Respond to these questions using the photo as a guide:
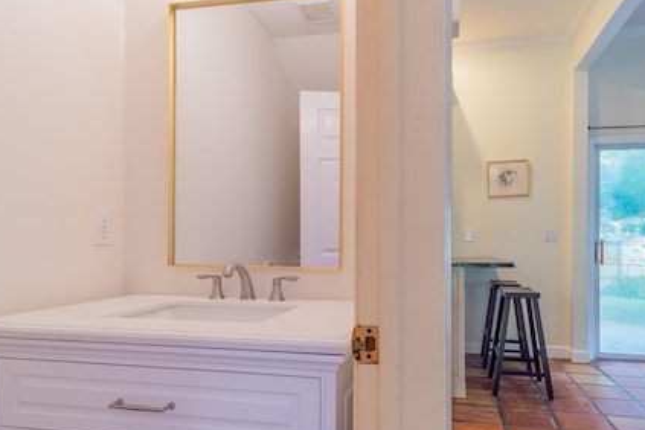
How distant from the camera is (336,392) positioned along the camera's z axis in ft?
2.74

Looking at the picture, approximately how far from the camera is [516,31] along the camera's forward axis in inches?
127

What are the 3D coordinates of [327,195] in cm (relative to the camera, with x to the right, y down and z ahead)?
(3, -7, 149)

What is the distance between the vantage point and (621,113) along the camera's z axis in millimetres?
3185

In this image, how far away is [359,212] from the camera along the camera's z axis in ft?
2.04

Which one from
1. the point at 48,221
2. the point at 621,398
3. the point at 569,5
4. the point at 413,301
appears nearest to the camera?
the point at 413,301

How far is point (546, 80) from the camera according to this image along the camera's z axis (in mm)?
3275

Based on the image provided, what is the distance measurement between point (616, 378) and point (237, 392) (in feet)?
10.2

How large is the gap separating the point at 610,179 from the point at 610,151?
0.24 metres

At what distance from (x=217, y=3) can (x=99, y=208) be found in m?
0.90

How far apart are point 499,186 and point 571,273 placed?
94 cm

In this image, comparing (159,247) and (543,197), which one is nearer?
(159,247)

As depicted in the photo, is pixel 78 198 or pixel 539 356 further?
pixel 539 356

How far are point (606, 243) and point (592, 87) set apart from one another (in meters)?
1.36

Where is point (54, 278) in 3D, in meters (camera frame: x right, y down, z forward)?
(-0.87, 0.21, 1.42)

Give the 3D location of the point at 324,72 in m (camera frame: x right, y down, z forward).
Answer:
(0.02, -0.53, 1.53)

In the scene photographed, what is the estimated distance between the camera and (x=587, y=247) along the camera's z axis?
3083mm

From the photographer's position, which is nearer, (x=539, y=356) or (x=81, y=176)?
(x=81, y=176)

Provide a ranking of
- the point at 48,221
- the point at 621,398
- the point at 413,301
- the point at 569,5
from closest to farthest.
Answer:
the point at 413,301 < the point at 48,221 < the point at 621,398 < the point at 569,5

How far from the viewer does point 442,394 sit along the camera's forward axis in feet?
1.89

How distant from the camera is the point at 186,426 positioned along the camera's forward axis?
3.02 feet

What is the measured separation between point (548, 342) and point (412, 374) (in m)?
3.28

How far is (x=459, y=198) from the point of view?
11.3ft
